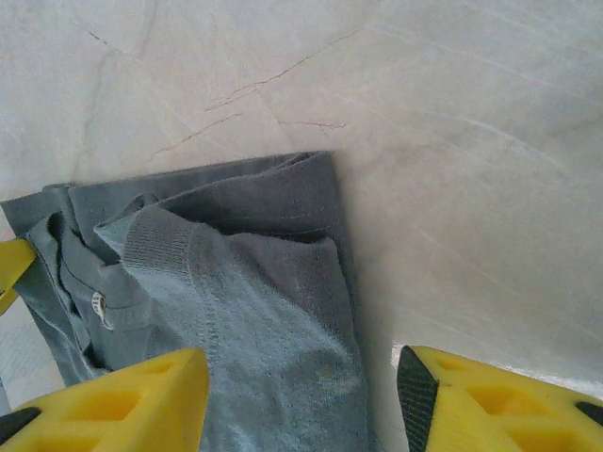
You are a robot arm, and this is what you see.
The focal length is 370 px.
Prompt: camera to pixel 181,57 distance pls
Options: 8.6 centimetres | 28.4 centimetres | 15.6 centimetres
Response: 15.6 centimetres

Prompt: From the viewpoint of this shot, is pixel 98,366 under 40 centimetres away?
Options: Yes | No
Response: Yes

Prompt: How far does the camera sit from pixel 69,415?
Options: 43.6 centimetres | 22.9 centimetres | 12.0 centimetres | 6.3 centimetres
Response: 6.3 centimetres

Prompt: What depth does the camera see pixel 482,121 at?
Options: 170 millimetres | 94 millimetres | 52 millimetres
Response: 94 millimetres

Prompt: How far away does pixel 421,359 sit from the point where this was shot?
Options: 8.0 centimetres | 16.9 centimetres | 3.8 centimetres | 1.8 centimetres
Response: 8.0 centimetres

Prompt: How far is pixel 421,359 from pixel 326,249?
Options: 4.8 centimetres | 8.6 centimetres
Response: 4.8 centimetres

